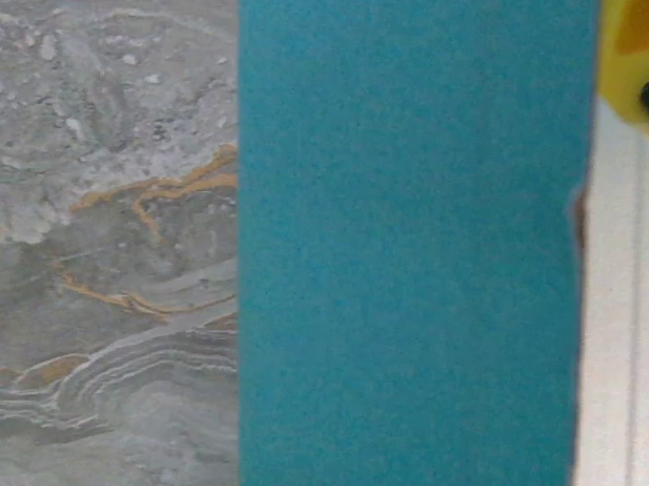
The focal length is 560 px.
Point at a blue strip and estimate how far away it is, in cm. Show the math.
Position in the image: (415, 103)
Edges: (241, 299), (578, 299)
Size in pixels = 578 - 241 = 337 px
True size: about 3.4 cm
Depth = focal length * true size / size in pixels = 560 * 3.4 / 337 = 5.6 cm
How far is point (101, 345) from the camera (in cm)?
14.1
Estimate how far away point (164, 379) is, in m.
0.145
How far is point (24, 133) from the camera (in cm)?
13.4
